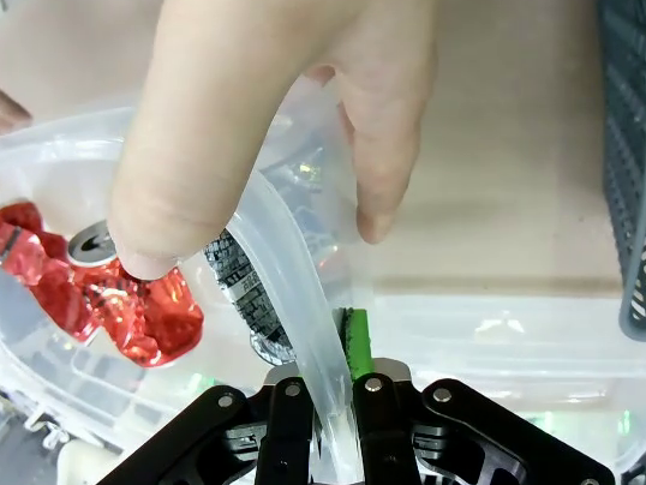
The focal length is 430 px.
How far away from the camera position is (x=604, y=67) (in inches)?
8.75

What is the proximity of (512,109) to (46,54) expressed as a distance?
443 millimetres

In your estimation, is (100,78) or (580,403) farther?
(580,403)

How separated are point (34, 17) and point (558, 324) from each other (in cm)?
61.3

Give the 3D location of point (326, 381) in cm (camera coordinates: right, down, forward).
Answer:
(0.1, 3.8, 11.5)

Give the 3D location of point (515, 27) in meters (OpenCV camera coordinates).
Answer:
(0.123, -0.137, 0.236)

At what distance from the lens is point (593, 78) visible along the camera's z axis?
236mm

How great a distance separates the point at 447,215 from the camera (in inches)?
13.50

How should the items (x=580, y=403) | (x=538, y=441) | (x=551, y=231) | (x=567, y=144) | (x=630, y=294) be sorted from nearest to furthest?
(x=538, y=441), (x=630, y=294), (x=567, y=144), (x=551, y=231), (x=580, y=403)

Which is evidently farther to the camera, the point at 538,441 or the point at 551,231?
the point at 551,231

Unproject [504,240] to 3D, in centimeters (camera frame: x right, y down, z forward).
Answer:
(15.0, -0.1, 33.9)

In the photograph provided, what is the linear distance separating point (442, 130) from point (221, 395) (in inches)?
9.92

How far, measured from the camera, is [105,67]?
354mm

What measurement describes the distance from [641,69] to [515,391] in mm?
411

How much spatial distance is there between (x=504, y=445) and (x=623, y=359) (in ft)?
1.336

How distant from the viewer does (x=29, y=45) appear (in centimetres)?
36.1

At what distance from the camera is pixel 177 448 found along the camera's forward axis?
3.58 inches

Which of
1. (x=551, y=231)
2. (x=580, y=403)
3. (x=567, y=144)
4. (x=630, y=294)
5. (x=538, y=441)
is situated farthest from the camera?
(x=580, y=403)

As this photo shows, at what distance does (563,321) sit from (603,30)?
27.0 cm

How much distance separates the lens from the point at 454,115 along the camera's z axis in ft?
0.950

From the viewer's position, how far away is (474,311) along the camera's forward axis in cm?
39.7

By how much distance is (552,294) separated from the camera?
0.355 metres
